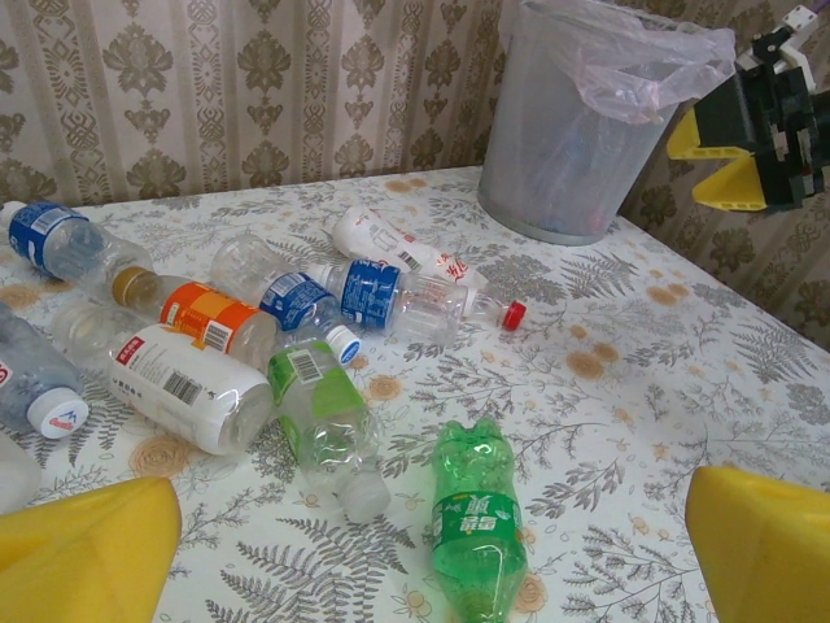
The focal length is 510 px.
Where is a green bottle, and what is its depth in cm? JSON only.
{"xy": [480, 558], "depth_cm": 30.4}
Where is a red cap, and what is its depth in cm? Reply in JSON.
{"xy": [516, 310], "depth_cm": 54.5}
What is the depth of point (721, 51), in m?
0.56
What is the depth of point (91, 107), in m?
0.55
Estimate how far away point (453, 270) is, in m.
0.59
